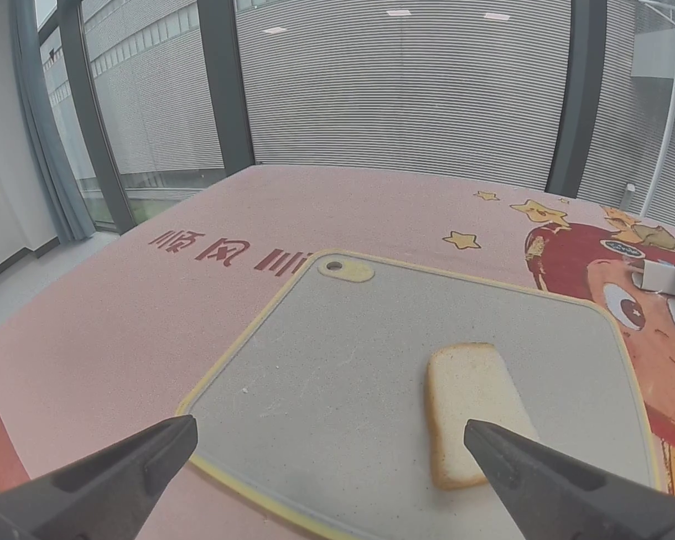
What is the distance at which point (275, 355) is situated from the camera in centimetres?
17.1

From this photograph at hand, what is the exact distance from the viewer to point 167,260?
28.1 cm

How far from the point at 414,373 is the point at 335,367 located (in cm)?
4.6

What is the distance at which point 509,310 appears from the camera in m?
0.193

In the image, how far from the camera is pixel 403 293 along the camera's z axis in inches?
8.51

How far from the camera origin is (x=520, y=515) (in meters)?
0.058

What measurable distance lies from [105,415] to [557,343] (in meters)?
0.292

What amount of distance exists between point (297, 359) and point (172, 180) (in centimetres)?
206.6

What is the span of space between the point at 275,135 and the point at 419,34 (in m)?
0.812

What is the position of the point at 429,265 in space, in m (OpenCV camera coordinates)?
(0.081, -0.004, 0.249)

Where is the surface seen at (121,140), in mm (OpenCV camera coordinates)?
(-1610, -993, 1755)

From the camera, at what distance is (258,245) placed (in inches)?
11.57

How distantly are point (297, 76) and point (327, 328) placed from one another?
1.355 metres

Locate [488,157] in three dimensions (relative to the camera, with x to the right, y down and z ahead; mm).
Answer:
(620, -465, 1077)

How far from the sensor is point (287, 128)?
1332 mm

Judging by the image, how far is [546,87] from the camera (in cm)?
83.5

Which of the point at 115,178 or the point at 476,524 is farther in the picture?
the point at 115,178

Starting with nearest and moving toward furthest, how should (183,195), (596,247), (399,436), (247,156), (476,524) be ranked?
(476,524)
(399,436)
(596,247)
(247,156)
(183,195)

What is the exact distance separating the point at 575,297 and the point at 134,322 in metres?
0.362

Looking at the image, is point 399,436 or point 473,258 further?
point 473,258

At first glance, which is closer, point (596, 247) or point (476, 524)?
point (476, 524)

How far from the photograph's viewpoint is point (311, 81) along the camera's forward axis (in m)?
1.165

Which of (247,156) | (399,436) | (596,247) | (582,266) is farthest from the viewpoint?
(247,156)
